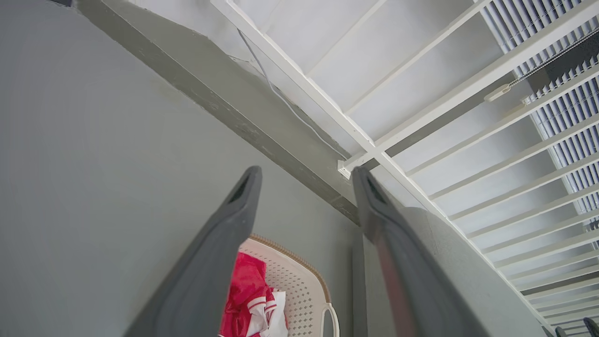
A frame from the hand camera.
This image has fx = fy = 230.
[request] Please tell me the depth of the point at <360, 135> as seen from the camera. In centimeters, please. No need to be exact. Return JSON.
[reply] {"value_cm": 84}
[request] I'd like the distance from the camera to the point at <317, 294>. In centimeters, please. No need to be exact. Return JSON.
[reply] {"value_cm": 49}
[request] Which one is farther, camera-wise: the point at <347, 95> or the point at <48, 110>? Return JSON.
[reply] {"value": "point at <347, 95>"}
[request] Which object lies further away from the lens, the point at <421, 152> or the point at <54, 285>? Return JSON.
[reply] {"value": "point at <421, 152>"}
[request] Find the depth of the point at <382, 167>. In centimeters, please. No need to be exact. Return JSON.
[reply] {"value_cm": 115}
